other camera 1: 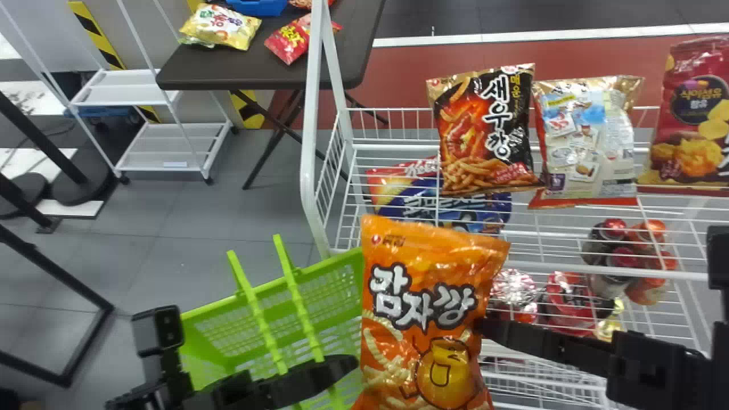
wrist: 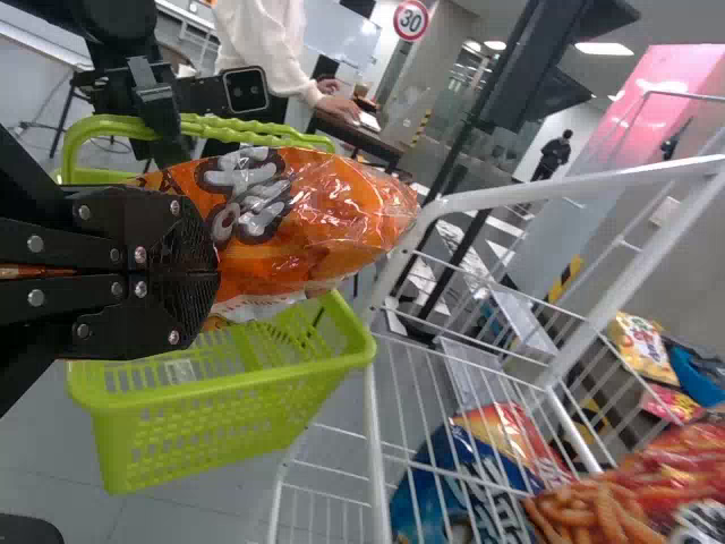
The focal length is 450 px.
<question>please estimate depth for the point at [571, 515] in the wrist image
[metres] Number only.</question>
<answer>0.31</answer>
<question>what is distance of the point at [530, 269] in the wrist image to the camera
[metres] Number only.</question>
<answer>2.63</answer>
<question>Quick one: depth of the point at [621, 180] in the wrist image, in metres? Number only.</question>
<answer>0.43</answer>
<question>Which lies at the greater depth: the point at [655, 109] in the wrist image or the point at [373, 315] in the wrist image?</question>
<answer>point at [655, 109] in the wrist image</answer>
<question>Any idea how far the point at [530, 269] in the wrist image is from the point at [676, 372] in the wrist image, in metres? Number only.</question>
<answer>1.31</answer>
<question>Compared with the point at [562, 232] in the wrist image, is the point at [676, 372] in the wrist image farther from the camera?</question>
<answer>No.</answer>
